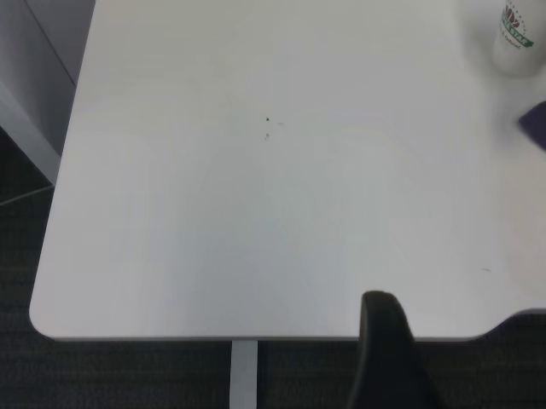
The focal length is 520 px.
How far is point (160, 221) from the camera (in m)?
0.536
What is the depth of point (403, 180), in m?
0.542
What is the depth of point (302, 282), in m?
0.500
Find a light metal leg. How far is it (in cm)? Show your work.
Position in the image: (244, 375)
Opposite edges: (230, 374), (256, 375)
Size in the image = √((256 - 230)² + (375 - 374)²) = 26 px
Physical size ≈ 6.2 cm
Distance from the camera = focal length · physical size / size in the image = 520 · 6.2 / 26 = 124.0 cm
